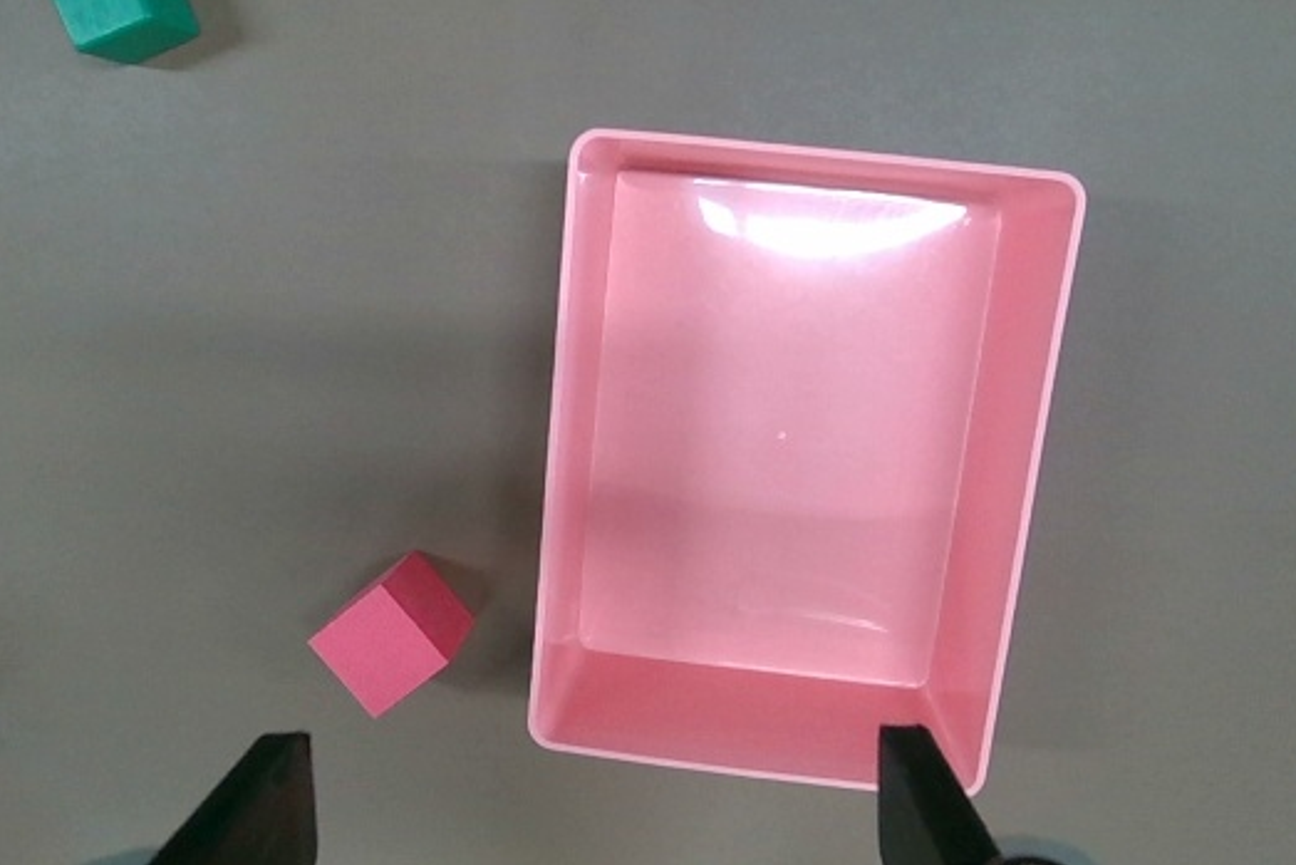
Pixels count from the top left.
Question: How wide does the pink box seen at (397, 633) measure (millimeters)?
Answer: 80 millimeters

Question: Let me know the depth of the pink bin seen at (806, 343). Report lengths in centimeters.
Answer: 55.6 centimeters

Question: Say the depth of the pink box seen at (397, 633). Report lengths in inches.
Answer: 21.5 inches

